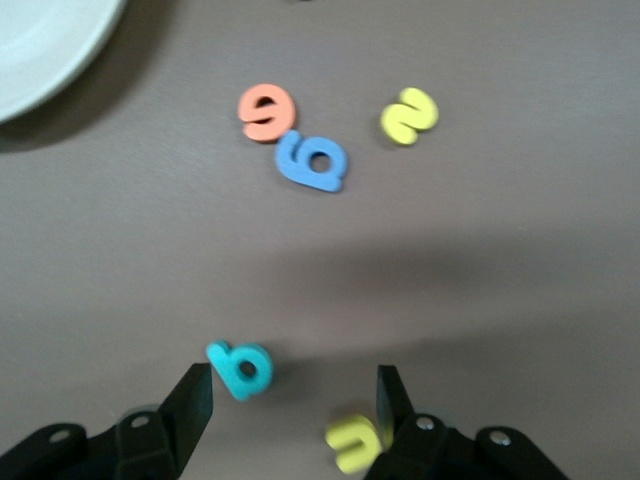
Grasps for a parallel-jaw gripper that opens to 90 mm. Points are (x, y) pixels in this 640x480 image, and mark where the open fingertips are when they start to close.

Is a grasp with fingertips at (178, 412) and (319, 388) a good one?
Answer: No

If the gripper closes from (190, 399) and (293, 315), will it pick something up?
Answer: Yes

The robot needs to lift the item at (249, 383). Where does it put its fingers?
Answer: [[239, 422], [246, 311]]

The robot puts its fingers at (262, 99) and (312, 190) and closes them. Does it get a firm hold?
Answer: No

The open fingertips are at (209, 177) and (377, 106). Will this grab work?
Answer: No

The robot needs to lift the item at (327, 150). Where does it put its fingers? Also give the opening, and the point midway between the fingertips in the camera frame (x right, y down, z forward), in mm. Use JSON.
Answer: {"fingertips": [[219, 85], [364, 198]], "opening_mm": 89, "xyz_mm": [-14, -49, 189]}

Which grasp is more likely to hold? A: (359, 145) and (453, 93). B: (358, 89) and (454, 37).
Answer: A

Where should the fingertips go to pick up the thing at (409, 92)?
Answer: [[376, 88], [435, 151]]

